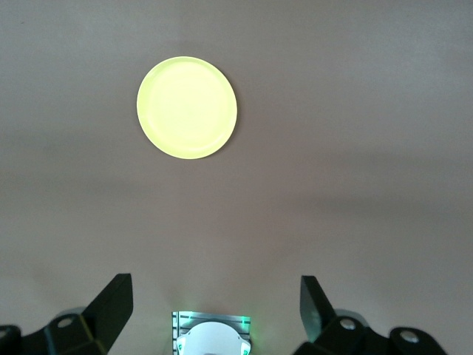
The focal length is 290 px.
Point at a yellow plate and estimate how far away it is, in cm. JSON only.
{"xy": [186, 101], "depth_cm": 53.8}
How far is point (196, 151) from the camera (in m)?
0.565
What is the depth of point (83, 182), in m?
0.604
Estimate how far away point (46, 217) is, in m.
0.635
